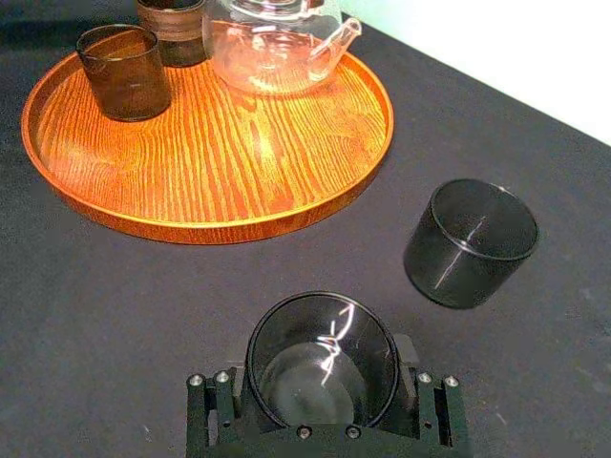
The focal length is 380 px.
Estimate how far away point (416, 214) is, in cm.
30.1
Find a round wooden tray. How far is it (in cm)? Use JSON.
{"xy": [232, 167], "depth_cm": 31.3}
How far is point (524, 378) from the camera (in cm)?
22.1
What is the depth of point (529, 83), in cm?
42.0
